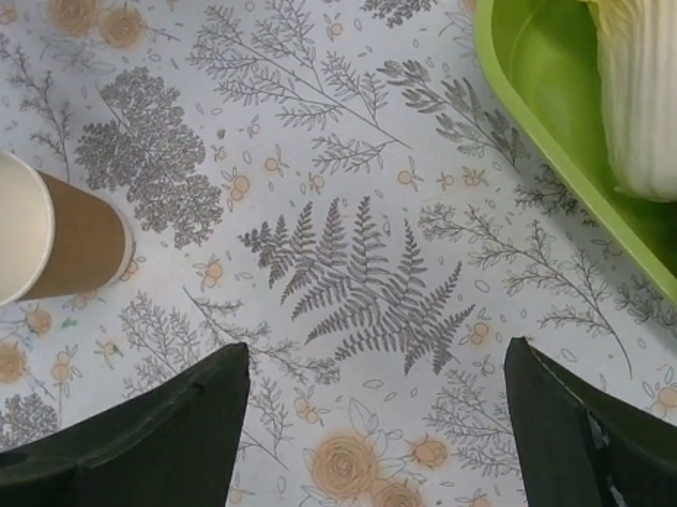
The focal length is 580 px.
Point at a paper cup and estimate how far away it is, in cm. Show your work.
Position in the image: (6, 233)
Opposite edges: (4, 151), (32, 299)
Apparent size = sqrt((32 - 4)^2 + (299 - 151)^2) = 151 px
Physical size ≈ 7.9 cm
Depth = focal length * physical size / apparent size = 580 * 7.9 / 151 = 30.3 cm
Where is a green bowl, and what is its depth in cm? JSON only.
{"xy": [535, 35], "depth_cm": 34.4}
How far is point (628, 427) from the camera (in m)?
0.090
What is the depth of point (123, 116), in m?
0.393
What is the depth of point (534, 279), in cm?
35.1
